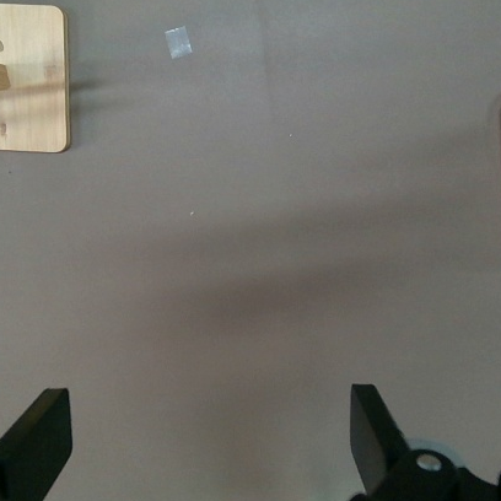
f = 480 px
Relative to the gripper's fingertips, the small pale scrap at pixel column 178, row 39 is positioned 6.2 cm left, 22.7 cm up and 38.2 cm forward.
